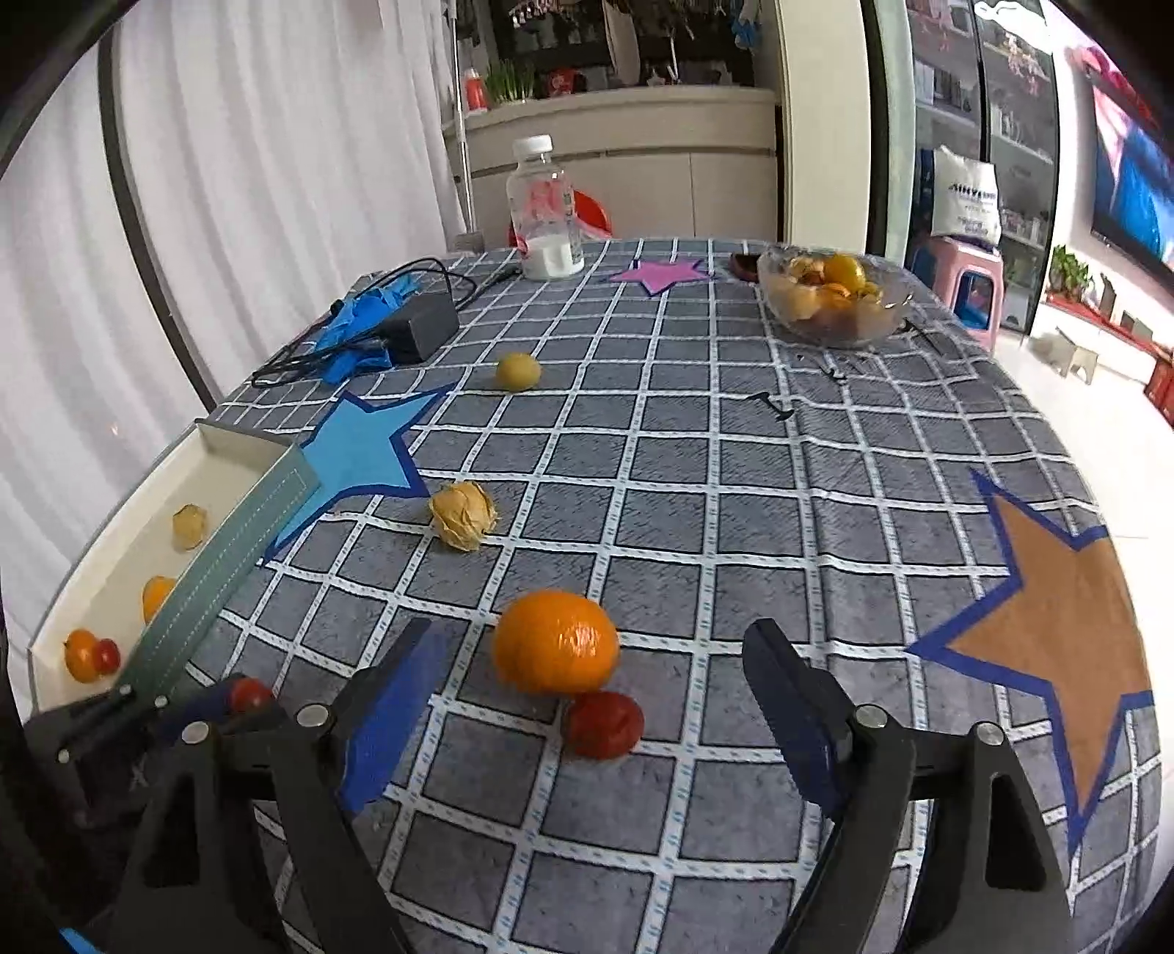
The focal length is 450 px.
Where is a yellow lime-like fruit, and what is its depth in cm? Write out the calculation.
Pixel: (517, 370)
Edge pixels: (495, 372), (541, 372)
Apparent size = 541 − 495 = 46 px
True size ≈ 2.9 cm
Distance from the camera = focal length × true size / apparent size = 450 × 2.9 / 46 = 28.4 cm
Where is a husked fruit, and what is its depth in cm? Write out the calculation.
Pixel: (461, 515)
Edge pixels: (439, 490), (484, 538)
Apparent size = √((484 − 439)² + (538 − 490)²) = 66 px
True size ≈ 2.9 cm
Distance from the camera = focal length × true size / apparent size = 450 × 2.9 / 66 = 19.8 cm
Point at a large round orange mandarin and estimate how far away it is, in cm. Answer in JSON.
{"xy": [555, 643], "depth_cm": 12.5}
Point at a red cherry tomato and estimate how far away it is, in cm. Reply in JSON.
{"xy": [602, 724], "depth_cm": 12.1}
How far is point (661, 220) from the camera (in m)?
1.28
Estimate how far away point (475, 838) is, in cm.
11.0
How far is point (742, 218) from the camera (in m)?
1.22
